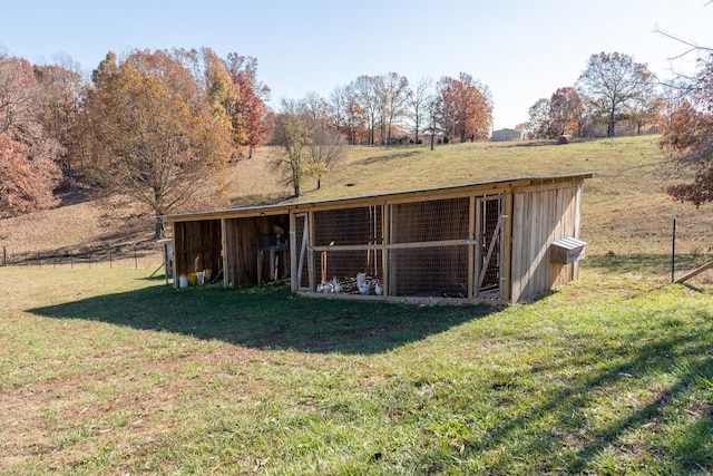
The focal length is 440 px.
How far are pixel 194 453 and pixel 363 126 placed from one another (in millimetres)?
57388

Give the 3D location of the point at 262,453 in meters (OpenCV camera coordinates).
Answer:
(-0.68, 1.55, 3.17)

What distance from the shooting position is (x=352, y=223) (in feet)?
39.1

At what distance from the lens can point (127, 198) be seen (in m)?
30.0

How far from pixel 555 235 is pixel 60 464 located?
27.3ft

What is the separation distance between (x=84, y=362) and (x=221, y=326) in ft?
7.43

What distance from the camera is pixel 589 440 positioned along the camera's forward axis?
109 inches

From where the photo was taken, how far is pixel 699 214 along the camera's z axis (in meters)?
17.4

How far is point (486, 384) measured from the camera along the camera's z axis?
153 inches

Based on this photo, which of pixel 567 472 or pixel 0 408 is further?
pixel 0 408

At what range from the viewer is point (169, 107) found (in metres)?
23.4

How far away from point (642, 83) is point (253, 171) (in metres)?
37.8

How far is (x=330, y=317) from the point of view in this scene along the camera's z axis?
8.13 m

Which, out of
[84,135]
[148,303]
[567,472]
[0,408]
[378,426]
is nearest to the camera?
[567,472]

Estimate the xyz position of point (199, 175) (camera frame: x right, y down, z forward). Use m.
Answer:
(-8.75, -3.49, 24.52)

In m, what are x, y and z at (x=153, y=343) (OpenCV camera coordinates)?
(-3.21, 1.67, 6.92)

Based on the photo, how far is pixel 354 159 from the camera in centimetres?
4350

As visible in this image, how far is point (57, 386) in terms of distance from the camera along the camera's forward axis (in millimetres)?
5207

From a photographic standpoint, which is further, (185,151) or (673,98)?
(185,151)

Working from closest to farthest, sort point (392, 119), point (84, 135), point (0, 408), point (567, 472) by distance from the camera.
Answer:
point (567, 472)
point (0, 408)
point (84, 135)
point (392, 119)

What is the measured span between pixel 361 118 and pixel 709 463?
188 ft

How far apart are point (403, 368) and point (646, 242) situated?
13798mm

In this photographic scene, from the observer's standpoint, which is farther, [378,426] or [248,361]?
[248,361]
